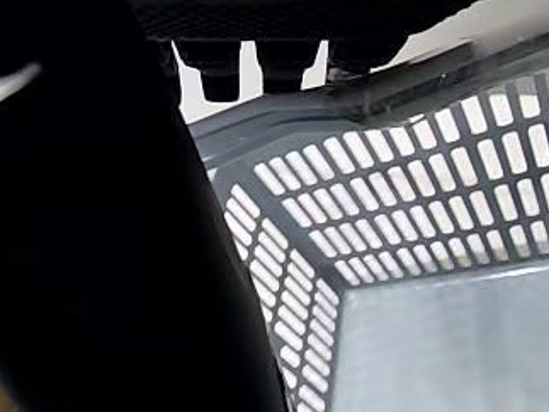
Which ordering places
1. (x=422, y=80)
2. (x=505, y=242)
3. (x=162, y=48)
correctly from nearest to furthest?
(x=162, y=48)
(x=422, y=80)
(x=505, y=242)

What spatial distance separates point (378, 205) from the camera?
1.242 feet

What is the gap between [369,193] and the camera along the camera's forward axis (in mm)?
369

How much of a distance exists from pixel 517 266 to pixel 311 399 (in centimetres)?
19.1

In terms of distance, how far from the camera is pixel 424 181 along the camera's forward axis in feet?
1.161

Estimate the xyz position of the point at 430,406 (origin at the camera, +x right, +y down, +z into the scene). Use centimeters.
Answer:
(11.5, 14.7, 38.5)

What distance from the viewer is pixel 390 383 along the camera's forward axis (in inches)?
16.23

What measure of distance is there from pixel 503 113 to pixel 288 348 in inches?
8.80

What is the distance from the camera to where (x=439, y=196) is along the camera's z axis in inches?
14.31

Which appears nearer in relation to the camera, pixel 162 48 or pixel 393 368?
pixel 162 48

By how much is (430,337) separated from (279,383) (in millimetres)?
365

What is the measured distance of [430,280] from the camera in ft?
1.444

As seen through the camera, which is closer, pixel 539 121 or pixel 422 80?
pixel 422 80

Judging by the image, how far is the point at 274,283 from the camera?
0.397 meters

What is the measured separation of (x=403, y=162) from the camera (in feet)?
1.130

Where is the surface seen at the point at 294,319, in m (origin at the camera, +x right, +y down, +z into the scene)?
(0.016, 0.089, 0.405)

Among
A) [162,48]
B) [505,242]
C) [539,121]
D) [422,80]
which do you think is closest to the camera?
[162,48]

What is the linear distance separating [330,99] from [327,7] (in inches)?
3.30

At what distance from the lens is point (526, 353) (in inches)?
14.57

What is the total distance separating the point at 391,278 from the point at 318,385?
112 millimetres

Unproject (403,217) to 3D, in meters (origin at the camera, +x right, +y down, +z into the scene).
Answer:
(0.096, 0.008, 0.385)

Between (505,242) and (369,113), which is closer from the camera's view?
(369,113)

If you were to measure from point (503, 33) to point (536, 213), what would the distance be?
0.260m
